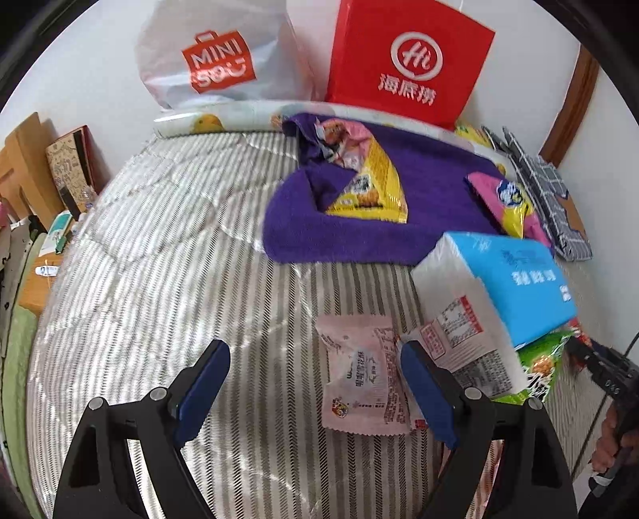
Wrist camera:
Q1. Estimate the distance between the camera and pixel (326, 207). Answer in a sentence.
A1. It's roughly 20.6cm from the lens.

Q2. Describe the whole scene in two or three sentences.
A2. A striped, quilted surface like a bed holds a purple towel, several colourful snack packets and a blue and white package. A white plastic bag and a red bag stand at the back against a pale wall. Black gripper jaws reach in from the bottom of the view.

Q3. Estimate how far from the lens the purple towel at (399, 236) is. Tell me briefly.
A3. About 16.6cm.

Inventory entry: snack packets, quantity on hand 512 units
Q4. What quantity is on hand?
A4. There are 512 units on hand.

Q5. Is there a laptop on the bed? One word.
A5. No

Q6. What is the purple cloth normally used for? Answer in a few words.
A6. Drying hands or body

